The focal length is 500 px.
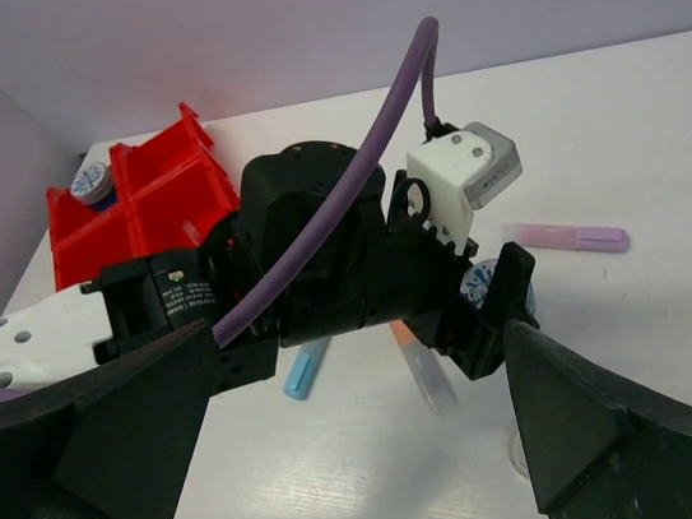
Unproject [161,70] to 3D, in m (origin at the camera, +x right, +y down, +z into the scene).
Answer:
(-0.275, -0.282, 0.768)

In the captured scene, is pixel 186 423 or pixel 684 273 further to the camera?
pixel 684 273

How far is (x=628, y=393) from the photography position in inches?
3.41

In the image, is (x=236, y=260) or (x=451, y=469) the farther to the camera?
(x=451, y=469)

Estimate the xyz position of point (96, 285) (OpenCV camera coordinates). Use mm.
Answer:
(-126, 13, 260)

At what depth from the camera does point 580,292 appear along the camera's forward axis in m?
0.459

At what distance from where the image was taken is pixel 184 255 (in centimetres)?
28.0

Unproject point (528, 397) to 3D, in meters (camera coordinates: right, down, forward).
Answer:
(0.046, 0.034, 0.121)

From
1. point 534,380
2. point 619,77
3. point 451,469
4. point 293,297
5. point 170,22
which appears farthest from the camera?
point 170,22

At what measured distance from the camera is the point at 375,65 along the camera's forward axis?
697mm

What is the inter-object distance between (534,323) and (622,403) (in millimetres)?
283

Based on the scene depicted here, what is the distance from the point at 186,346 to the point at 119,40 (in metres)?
0.743

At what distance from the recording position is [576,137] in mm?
554

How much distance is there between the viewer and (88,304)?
251 millimetres

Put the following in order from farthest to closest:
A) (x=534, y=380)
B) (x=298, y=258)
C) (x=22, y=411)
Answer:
(x=298, y=258) > (x=534, y=380) > (x=22, y=411)

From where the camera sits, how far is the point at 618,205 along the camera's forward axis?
1.611 ft

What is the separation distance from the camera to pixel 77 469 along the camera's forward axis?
0.084 meters

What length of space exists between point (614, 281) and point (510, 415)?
161mm

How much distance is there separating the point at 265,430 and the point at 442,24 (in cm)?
52.4

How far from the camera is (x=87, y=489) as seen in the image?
0.087 meters

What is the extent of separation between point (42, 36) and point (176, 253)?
664mm

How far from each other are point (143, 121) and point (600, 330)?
0.778 metres

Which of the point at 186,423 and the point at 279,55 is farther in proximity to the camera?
the point at 279,55
